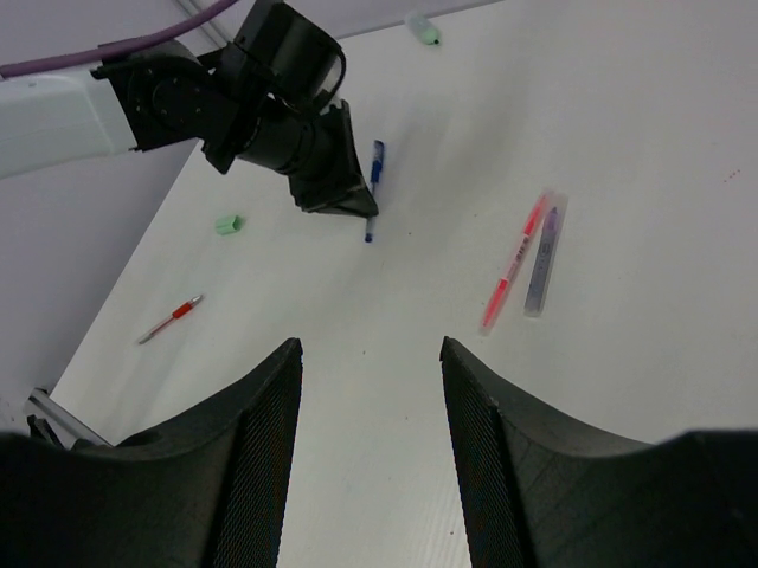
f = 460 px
If you trim the photo inward from its right edge, which gets cut off first, the blue pen located at (377, 165) or the red pen located at (501, 290)?
the red pen
If you're looking at the blue pen located at (377, 165) in the image and want to look at the red pen located at (501, 290) next, which way do you shift your gaze, right or left?
right
Measuring in pixels up from the bottom edge of the photo, is the blue pen located at (377, 165) at a greater height than the red pen located at (501, 290)?
yes
